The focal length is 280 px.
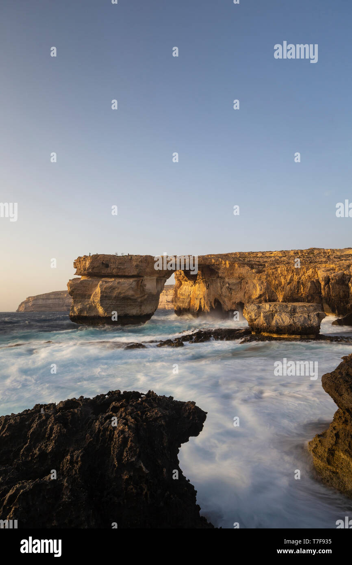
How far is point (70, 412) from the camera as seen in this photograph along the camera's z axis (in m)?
2.75

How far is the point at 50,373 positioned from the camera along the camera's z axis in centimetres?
995

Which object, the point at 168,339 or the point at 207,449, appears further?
the point at 168,339

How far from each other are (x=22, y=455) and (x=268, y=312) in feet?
46.5

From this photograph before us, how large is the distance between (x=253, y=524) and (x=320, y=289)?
1769 centimetres

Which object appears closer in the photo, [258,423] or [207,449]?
[207,449]

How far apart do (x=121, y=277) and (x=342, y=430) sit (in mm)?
21836

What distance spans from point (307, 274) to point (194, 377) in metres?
13.3

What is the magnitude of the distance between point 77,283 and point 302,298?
17.6 metres

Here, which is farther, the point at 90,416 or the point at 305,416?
the point at 305,416

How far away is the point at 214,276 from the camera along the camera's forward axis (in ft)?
83.6

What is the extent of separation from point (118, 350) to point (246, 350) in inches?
251

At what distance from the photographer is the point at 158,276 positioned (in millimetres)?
25422

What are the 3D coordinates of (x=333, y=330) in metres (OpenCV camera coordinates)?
(9.42, 2.89, 16.55)

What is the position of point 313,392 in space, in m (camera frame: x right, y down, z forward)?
(3.16, 2.53, 6.35)

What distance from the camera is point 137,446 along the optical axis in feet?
7.69

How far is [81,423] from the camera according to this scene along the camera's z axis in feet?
8.98

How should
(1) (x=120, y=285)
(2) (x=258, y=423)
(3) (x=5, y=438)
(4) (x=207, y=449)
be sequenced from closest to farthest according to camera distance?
(3) (x=5, y=438) → (4) (x=207, y=449) → (2) (x=258, y=423) → (1) (x=120, y=285)

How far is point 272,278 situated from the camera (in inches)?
786

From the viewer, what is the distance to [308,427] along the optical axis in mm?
4734

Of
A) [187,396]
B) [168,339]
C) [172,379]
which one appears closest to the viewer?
[187,396]

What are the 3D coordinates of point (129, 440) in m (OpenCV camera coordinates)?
(-0.40, 1.37, 2.39)

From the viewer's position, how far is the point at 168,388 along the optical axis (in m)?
7.79
